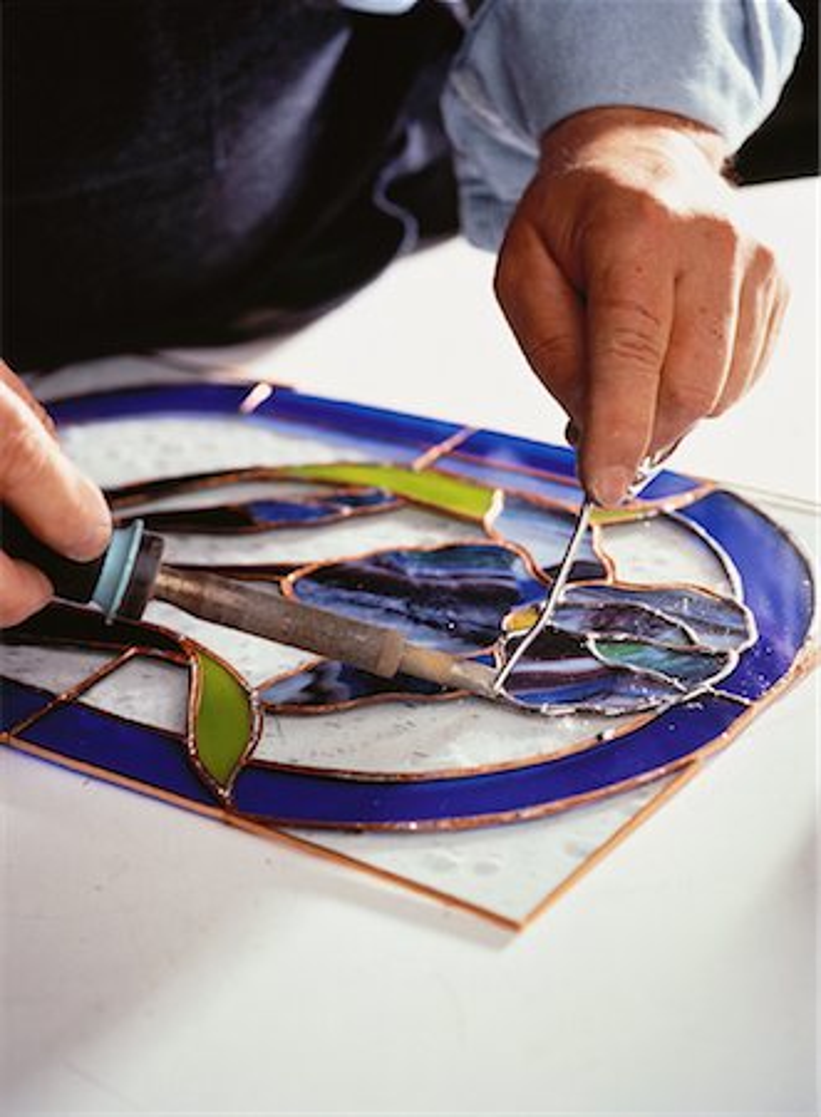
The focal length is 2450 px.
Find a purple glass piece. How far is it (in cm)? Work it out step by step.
Pixel: (427, 592)
Opposite edges: (293, 589), (541, 594)
Apparent size = sqrt((541 - 293)**2 + (594 - 589)**2) = 248 px
Physical size ~ 9.5 cm
Distance from the camera = focal length * physical size / apparent size = 2450 * 9.5 / 248 = 93.9 cm
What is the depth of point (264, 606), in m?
0.850
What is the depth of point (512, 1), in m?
1.076
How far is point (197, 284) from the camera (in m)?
1.218
